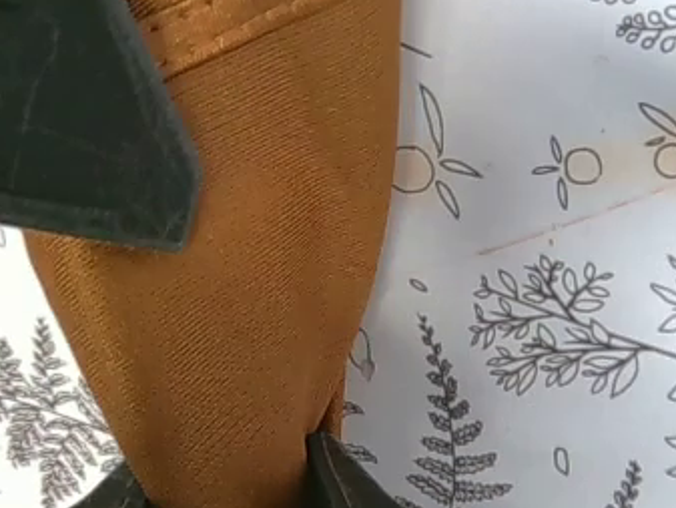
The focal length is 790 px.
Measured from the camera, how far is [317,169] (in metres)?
0.12

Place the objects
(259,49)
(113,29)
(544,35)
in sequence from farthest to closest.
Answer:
(544,35), (259,49), (113,29)

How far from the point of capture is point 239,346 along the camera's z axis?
0.387 ft

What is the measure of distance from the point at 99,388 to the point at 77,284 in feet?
0.06

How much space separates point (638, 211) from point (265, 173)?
0.06 metres

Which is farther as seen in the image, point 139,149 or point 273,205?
point 273,205

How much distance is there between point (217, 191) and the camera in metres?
0.11

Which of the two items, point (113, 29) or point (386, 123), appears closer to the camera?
point (113, 29)

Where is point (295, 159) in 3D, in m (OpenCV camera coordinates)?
(-0.006, -0.014, 0.118)

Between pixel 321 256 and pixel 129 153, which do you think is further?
pixel 321 256

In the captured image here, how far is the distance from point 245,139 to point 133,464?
54 millimetres

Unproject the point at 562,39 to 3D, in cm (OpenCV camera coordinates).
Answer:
(3.5, -3.3, 13.2)

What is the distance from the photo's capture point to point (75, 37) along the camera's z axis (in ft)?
0.28

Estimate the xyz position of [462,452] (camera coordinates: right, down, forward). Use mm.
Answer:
(23, 36, 144)

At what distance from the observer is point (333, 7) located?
0.386 ft

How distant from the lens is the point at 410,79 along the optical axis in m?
0.14

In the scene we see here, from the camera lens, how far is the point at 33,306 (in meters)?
0.16

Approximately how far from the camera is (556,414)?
0.455ft

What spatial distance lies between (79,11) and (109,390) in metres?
0.06

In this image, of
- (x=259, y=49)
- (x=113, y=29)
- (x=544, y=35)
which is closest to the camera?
(x=113, y=29)

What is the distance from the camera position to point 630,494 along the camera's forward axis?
0.450 ft

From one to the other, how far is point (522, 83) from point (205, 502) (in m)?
0.08

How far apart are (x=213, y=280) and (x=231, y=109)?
2.4 centimetres
